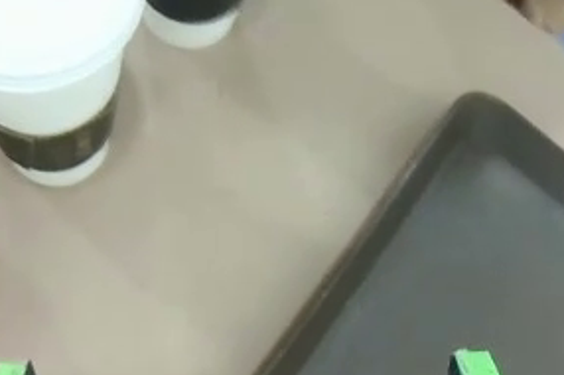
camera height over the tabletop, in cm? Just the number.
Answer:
39.2
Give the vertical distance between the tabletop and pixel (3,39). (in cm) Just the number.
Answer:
16.2
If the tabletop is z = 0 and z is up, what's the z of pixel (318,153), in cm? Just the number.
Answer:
0.0
